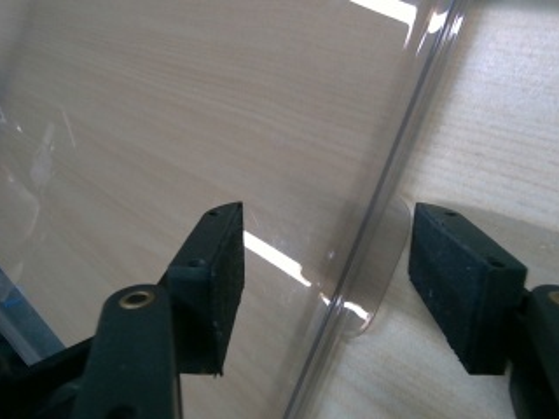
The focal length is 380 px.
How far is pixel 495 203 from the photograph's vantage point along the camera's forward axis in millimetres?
98

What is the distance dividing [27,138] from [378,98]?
9.09 inches

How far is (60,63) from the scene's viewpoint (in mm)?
237

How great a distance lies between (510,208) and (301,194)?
0.208ft

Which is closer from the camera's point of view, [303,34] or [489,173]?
[489,173]

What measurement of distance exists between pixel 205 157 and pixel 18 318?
6.21 inches

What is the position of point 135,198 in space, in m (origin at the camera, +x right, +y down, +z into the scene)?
(-0.067, -0.005, 0.180)

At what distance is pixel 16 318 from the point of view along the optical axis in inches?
8.79

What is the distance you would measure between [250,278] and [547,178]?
0.315 feet

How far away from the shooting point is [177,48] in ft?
0.585

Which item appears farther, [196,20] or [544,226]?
[196,20]

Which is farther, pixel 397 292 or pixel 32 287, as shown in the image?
pixel 32 287

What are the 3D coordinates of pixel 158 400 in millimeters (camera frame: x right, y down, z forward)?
(-15, 23, 46)

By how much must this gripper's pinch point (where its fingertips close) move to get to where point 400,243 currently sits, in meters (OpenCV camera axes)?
(0.022, 0.004, -0.002)

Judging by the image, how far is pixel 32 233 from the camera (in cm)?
22.7

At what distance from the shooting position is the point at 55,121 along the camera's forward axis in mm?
231

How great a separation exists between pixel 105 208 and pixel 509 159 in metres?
0.174

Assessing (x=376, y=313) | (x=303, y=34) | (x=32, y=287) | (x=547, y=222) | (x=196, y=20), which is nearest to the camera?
(x=547, y=222)

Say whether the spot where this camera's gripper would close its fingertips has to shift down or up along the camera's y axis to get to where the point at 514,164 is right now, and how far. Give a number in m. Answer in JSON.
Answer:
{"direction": "up", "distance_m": 0.018}

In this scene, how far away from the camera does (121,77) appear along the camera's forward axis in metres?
0.200

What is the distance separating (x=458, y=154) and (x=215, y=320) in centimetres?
7.9

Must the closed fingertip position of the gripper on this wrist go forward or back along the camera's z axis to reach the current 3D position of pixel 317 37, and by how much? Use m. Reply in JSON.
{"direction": "forward", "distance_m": 0.025}

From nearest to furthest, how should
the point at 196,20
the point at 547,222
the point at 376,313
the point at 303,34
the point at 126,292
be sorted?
the point at 126,292 < the point at 547,222 < the point at 376,313 < the point at 303,34 < the point at 196,20

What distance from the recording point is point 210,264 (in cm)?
6.9

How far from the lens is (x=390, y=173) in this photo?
0.115 meters

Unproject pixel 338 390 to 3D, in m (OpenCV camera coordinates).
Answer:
(0.018, 0.055, 0.115)

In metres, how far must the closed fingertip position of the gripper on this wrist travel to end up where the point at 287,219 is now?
0.024
